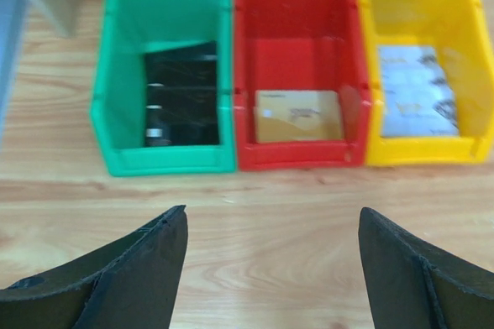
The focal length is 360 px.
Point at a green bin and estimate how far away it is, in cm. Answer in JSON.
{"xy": [165, 17], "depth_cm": 38.0}
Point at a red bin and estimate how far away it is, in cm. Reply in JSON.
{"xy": [299, 52], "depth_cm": 41.5}
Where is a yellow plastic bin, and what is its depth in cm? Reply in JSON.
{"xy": [423, 13], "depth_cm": 38.4}
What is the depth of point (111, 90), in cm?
32.9
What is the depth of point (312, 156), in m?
0.341
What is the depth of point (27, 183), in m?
0.368
